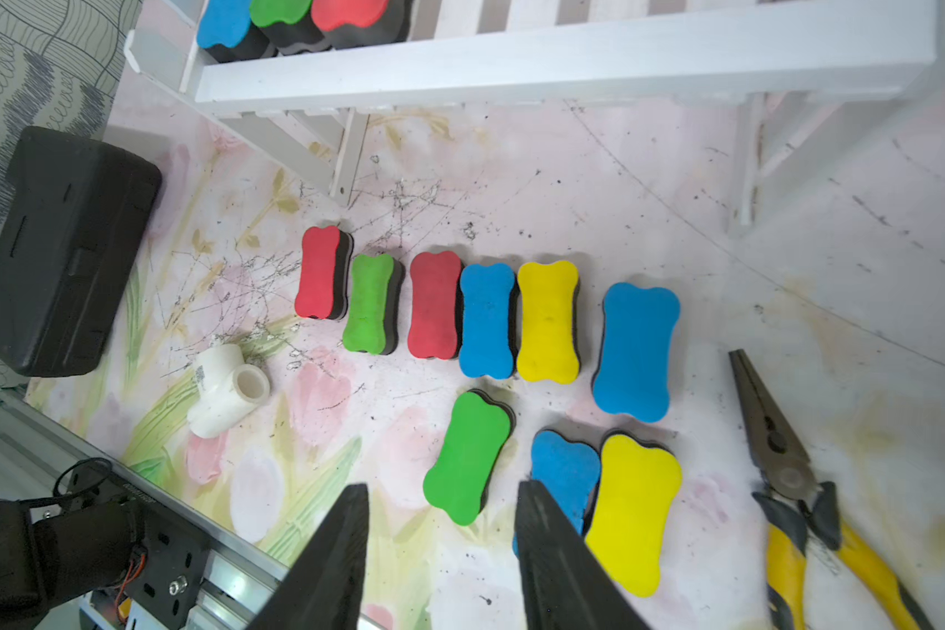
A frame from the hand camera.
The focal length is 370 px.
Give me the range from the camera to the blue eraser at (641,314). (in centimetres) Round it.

21 cm from the camera.

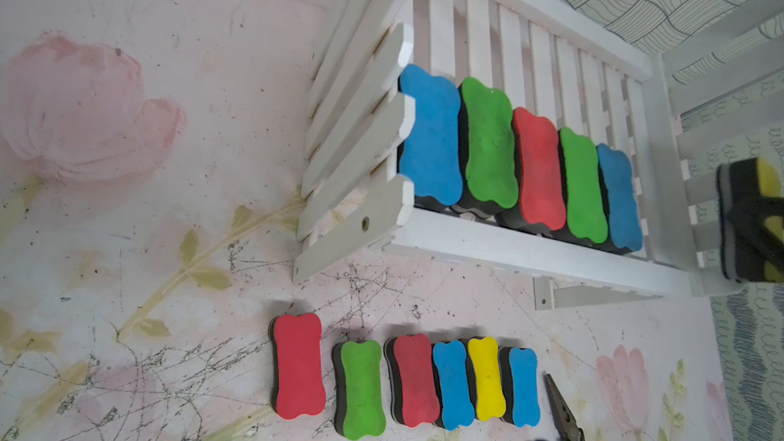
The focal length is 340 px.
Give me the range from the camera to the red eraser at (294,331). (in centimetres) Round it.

26 cm from the camera.

